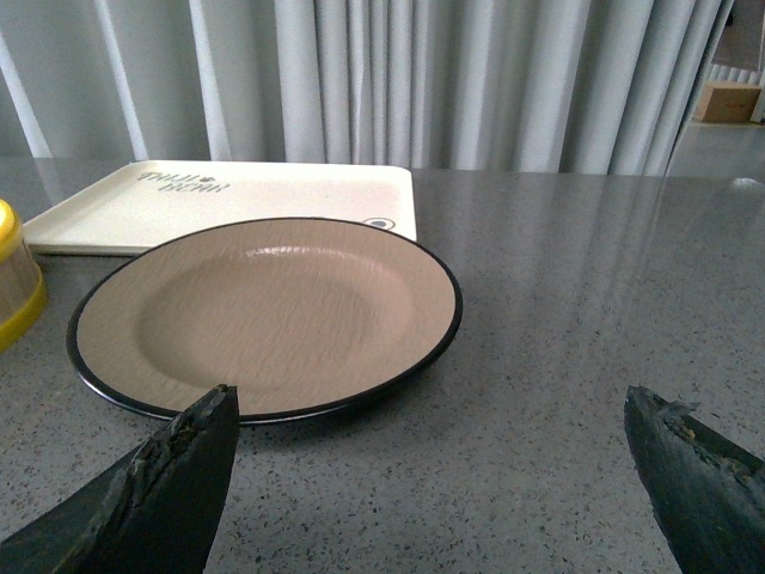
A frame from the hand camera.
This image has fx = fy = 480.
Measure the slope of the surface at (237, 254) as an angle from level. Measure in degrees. 38°
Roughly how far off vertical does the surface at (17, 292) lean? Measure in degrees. 1°
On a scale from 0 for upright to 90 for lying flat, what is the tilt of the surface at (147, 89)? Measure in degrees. 2°
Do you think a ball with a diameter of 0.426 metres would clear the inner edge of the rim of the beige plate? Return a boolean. False
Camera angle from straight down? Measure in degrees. 61°
